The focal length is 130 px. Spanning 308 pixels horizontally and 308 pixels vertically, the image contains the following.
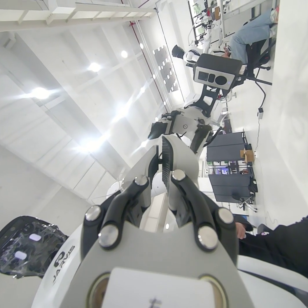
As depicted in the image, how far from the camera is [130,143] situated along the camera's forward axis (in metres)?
5.922

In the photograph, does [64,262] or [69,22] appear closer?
[64,262]

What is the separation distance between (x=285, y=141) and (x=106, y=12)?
6.794 m

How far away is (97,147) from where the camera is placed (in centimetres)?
492.9

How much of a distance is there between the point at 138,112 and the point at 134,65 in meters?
2.129

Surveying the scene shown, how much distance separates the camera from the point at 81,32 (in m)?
4.115

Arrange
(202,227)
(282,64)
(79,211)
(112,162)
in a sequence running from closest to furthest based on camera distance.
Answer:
1. (202,227)
2. (282,64)
3. (79,211)
4. (112,162)

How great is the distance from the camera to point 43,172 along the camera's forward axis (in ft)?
12.977

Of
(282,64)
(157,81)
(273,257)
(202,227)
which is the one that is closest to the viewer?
(202,227)

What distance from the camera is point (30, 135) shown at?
11.945 feet

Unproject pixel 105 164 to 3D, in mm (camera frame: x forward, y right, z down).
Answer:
(5283, -1898, 392)

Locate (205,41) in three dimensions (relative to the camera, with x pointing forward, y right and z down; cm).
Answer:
(193.7, 84.6, -184.1)

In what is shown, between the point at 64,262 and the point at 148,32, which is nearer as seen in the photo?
the point at 64,262

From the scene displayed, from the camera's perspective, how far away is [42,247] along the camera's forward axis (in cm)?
49.0

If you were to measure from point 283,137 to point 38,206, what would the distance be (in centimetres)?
513.9

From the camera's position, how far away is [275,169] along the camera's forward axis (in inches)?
91.97

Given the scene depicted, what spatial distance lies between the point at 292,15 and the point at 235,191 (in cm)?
522.1

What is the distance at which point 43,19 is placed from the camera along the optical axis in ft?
11.209

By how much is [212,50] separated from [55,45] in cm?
446.7

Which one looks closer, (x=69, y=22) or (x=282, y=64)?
(x=282, y=64)

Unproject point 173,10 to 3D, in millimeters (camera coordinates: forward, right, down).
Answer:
(4820, 798, -5879)

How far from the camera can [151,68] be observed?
20.683 ft

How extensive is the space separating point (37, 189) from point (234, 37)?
5.452 metres
